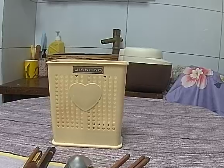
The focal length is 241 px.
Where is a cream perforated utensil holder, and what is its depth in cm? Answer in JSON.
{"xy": [87, 106], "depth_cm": 42.2}
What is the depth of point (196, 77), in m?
1.012
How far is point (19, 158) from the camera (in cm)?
37.4
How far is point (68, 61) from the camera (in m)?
0.401
